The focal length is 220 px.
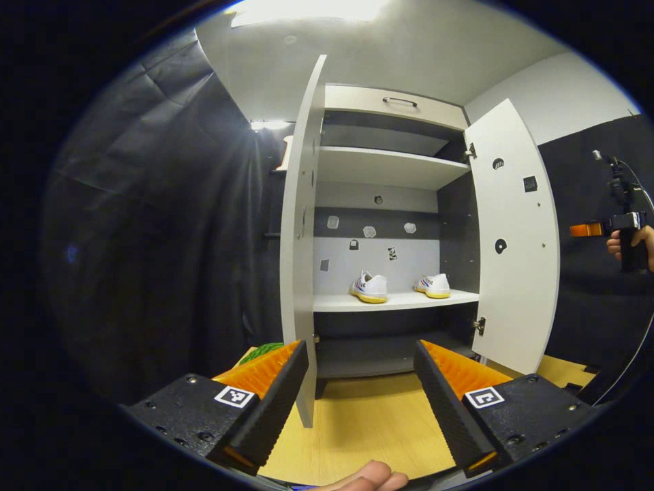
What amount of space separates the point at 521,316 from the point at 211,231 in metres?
1.111

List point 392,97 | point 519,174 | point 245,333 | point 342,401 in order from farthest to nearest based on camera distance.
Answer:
point 245,333 → point 392,97 → point 342,401 → point 519,174

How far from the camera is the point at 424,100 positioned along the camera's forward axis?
1.672ft

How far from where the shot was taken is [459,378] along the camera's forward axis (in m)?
0.072

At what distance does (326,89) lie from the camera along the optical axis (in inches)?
19.91

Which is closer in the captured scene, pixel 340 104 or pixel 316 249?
pixel 340 104

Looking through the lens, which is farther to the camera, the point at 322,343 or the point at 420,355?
the point at 322,343

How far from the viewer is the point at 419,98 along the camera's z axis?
20.08 inches

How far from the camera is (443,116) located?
0.506 metres

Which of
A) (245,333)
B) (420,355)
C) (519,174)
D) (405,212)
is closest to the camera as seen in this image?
(420,355)

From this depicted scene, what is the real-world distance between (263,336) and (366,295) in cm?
82.6

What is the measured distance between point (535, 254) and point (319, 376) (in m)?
0.569

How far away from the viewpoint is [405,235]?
30.64 inches

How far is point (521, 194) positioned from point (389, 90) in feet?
1.762

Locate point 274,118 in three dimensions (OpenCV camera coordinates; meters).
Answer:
(-0.400, -0.983, 1.247)

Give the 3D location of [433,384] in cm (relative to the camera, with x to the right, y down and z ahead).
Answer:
(5.1, 8.2, 8.0)

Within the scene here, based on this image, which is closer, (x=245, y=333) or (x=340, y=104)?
(x=340, y=104)

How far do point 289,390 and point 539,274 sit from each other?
0.475 meters

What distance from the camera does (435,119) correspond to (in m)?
0.506

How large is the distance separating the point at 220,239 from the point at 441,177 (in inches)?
38.54

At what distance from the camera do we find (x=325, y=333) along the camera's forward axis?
0.724 meters

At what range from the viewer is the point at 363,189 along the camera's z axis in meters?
0.785

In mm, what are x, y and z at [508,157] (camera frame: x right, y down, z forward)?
(418, -246, 342)
